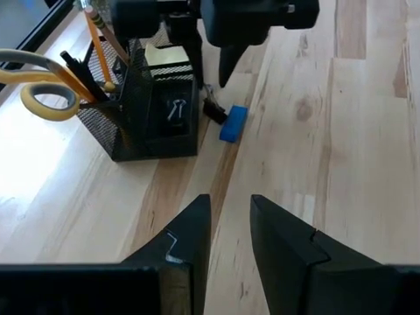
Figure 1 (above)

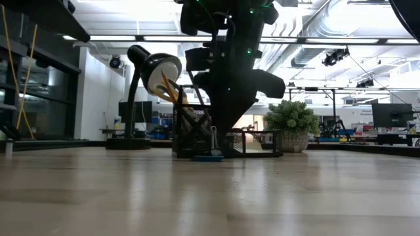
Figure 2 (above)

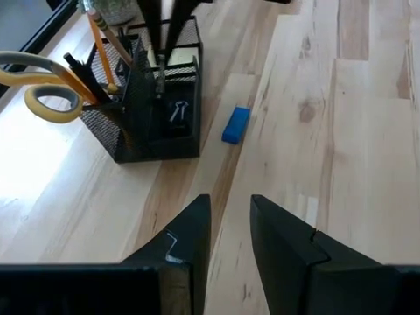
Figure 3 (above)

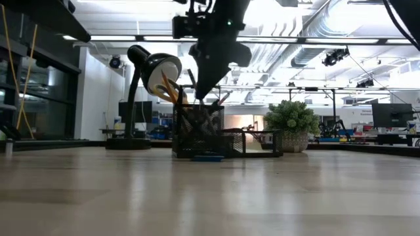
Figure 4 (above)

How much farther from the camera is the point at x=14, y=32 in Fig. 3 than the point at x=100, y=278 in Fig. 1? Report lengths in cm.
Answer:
244.3
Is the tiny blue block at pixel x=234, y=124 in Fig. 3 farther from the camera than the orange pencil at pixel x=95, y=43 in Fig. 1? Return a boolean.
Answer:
true
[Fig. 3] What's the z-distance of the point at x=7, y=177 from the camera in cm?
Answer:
36.1
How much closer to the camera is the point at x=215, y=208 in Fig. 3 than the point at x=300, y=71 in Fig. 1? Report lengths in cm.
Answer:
8.5
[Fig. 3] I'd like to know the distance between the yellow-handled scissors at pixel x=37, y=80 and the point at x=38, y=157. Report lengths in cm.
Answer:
19.1
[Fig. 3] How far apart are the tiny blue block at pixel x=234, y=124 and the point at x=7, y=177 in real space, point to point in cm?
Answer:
29.8
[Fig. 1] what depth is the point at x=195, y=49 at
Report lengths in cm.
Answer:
26.1
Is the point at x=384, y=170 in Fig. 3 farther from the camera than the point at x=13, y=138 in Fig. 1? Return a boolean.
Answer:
false
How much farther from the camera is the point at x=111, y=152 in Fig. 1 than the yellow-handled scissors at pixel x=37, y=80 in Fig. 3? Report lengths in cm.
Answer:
11.5
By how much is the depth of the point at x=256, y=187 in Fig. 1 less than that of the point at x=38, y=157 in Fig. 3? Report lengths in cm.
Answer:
7.5
